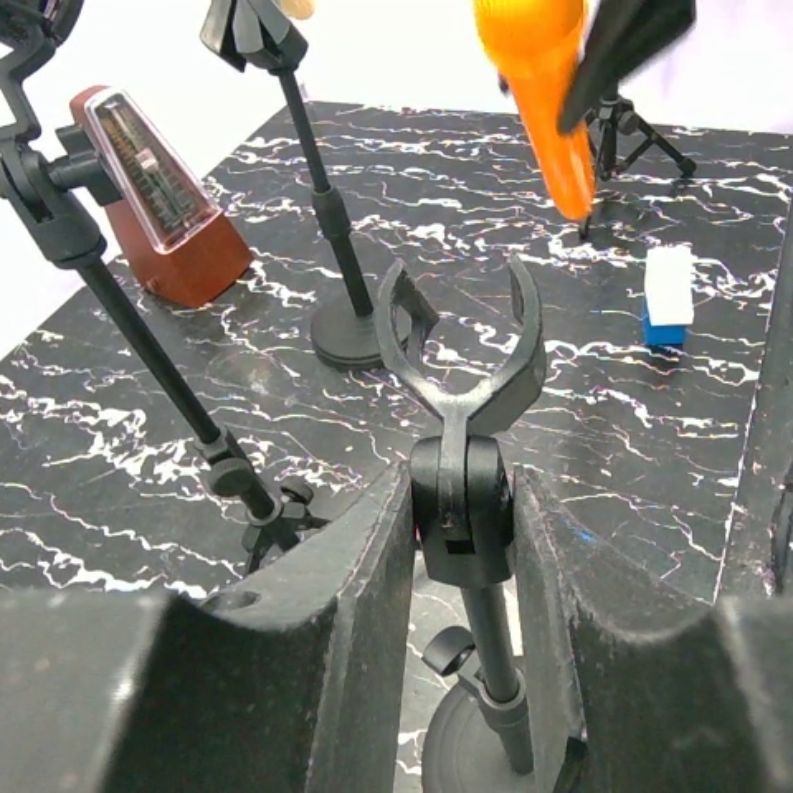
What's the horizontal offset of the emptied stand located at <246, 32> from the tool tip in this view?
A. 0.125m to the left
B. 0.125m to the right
A. 0.125m to the left

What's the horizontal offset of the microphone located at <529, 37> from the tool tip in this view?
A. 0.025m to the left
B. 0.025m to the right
B. 0.025m to the right

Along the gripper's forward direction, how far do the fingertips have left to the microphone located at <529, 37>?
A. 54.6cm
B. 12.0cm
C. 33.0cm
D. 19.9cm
D. 19.9cm

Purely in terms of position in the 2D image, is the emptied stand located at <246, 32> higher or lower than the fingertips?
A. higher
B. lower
A. higher

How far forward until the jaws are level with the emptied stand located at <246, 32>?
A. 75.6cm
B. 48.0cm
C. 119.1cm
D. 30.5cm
D. 30.5cm

